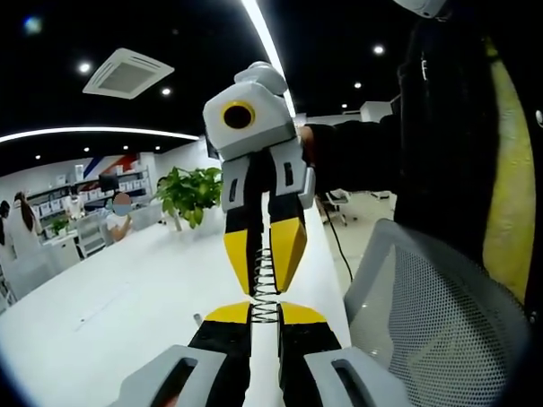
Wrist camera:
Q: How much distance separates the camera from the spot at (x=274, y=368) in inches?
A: 7.3 in
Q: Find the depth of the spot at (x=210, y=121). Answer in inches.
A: 5.9 in
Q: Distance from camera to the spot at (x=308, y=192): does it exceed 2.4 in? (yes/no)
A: Yes
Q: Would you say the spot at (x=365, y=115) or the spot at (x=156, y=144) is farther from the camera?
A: The spot at (x=156, y=144)
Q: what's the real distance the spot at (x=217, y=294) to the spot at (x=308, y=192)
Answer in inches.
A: 14.0 in
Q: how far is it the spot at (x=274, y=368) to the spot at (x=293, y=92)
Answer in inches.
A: 189.4 in
